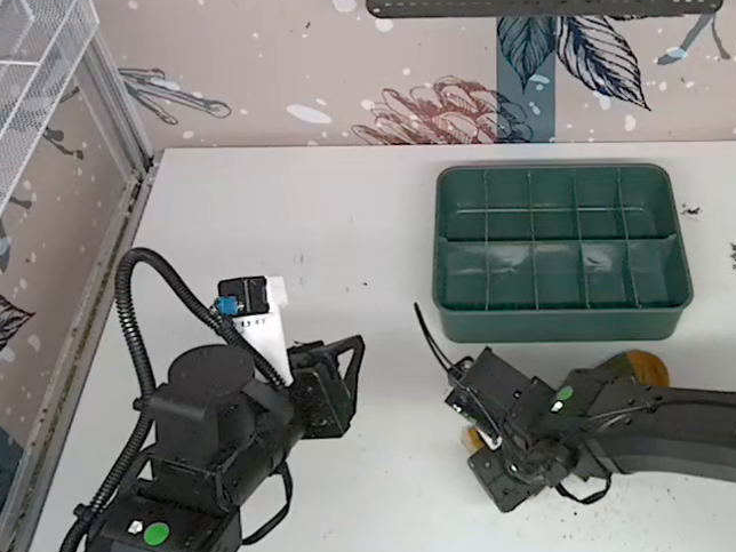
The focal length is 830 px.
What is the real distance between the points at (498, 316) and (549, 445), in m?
0.331
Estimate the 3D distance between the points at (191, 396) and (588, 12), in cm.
75.7
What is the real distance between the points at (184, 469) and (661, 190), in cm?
70.6
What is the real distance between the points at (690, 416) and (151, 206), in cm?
87.8
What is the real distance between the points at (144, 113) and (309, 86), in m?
0.254
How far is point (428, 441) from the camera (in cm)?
93.6
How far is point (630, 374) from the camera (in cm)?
96.6
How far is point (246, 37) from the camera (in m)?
1.120
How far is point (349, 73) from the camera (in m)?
1.177
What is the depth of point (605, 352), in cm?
100.1
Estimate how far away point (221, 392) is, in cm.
55.1
